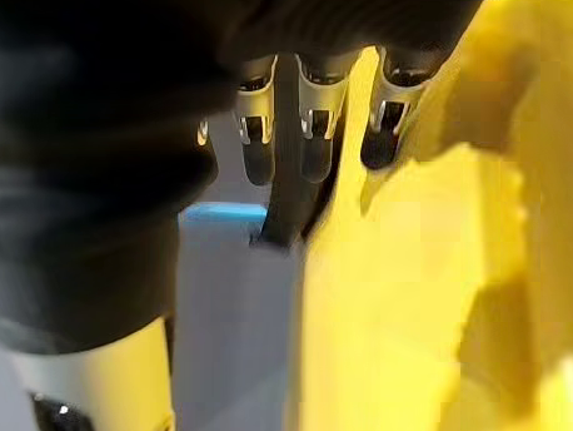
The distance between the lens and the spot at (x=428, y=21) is 0.065 meters.
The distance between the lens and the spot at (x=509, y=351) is 0.074 meters.
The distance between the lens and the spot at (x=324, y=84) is 0.117 meters.
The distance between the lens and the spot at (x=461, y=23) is 0.072 meters.
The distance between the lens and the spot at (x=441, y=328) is 0.084 meters.
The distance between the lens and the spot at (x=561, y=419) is 0.064 meters.
